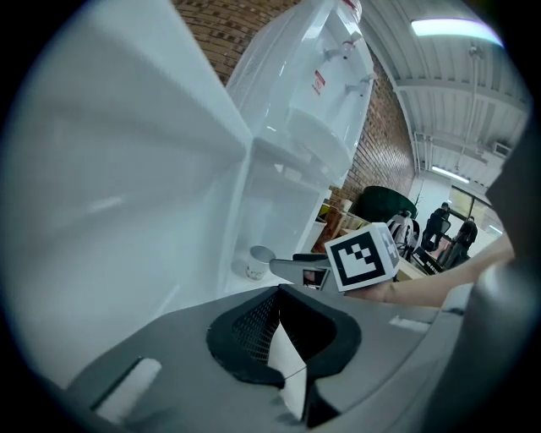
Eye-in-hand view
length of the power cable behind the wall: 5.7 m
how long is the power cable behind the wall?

the power cable behind the wall is 5.7 m long.

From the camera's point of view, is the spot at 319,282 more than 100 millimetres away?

yes

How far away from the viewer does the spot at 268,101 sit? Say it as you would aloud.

one hundred fifteen millimetres

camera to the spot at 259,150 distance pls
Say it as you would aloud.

one hundred thirty-five millimetres

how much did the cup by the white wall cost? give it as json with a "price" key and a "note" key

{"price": null, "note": "can't tell the price from the photo"}

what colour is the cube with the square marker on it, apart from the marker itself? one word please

white

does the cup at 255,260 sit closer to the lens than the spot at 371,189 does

yes

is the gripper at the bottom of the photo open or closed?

it looks open

